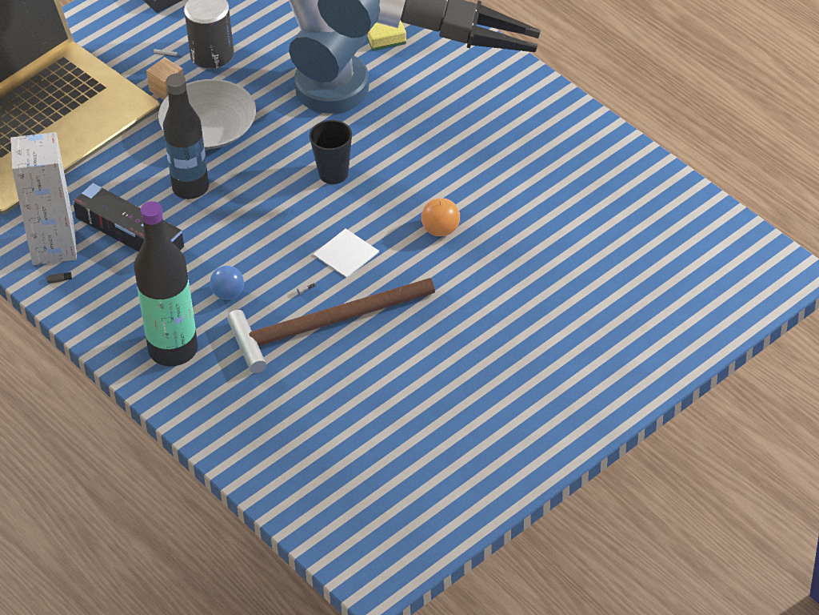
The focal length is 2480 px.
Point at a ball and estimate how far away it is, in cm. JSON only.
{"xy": [226, 283], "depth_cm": 377.3}
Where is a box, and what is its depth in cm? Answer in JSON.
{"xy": [43, 198], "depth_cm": 376.8}
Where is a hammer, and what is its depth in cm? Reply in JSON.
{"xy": [317, 319], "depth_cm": 374.7}
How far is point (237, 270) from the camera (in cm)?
379.4
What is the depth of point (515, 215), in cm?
391.0
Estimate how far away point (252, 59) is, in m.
4.173
